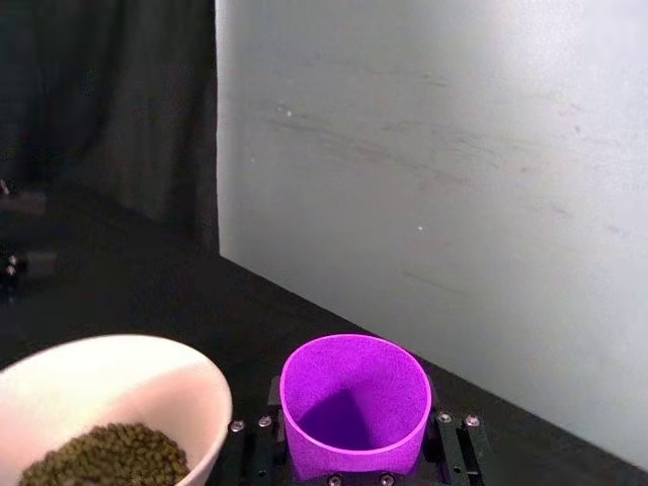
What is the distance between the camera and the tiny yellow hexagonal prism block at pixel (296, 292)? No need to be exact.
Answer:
No tiny yellow hexagonal prism block in this image
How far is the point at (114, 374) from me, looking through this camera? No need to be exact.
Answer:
26 cm
